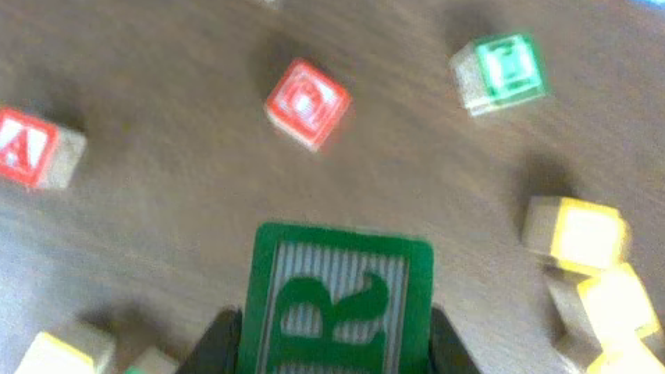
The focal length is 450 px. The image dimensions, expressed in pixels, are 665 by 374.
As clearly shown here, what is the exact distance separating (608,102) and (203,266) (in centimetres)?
25.0

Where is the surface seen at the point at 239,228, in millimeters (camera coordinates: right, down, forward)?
(-51, 23, 248)

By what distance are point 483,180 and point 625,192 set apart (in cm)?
8.4

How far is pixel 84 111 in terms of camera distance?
0.240 m

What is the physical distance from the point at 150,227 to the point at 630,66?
0.290 metres

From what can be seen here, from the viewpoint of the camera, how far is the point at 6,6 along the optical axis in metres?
0.237

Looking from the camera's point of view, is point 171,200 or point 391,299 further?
point 171,200

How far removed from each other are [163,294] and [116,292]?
0.084 ft

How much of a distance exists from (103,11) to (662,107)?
326 millimetres

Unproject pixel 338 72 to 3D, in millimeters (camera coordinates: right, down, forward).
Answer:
(3, -65, 254)

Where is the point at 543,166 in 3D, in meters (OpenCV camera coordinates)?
(0.120, -0.012, 0.263)

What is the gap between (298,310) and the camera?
7.4 cm

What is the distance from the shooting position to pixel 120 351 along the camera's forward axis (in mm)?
241

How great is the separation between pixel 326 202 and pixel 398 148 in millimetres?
51

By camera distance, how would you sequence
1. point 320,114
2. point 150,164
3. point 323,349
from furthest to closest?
point 150,164 > point 320,114 > point 323,349

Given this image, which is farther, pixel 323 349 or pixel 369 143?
pixel 369 143

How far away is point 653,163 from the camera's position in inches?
10.60

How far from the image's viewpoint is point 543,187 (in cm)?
26.3

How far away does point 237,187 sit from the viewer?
0.813 ft

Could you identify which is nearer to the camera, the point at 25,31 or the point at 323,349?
the point at 323,349

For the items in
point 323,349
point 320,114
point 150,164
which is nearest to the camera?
point 323,349

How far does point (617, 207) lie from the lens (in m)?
0.267

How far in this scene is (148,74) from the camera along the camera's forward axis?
24.4 centimetres
